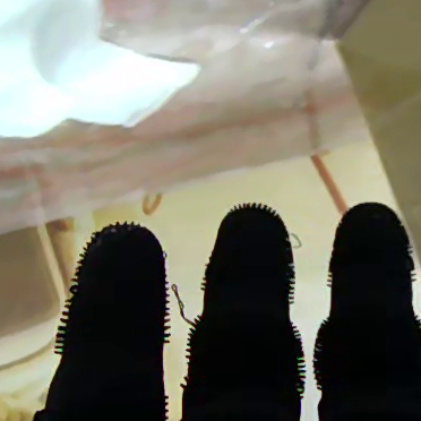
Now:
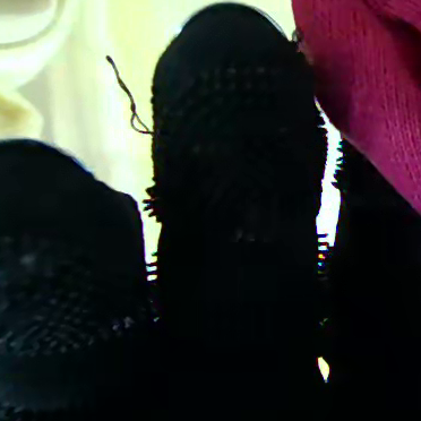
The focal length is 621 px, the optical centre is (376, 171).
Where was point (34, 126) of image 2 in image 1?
out of view
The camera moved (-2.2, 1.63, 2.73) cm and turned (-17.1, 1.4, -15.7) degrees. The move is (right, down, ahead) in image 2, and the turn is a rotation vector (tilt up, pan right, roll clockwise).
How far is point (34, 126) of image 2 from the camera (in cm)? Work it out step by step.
Same point in image 1: out of view, so can't triangulate
Depth by eye ~ 49.8 cm
